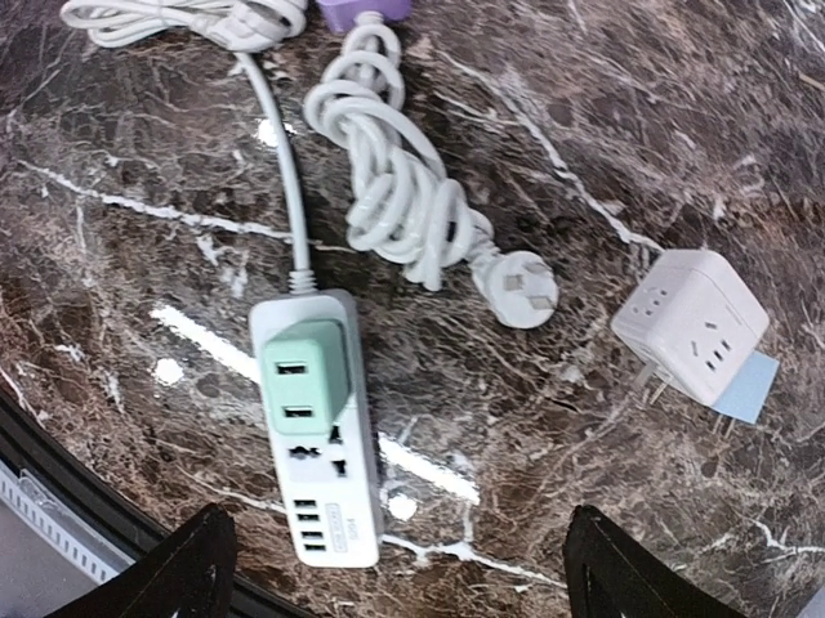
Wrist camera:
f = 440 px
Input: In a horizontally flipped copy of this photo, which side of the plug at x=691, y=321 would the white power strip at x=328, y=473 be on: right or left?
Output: right
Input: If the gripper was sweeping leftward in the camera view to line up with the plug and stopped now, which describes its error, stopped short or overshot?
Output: overshot
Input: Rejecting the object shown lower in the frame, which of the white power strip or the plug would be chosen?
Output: the plug
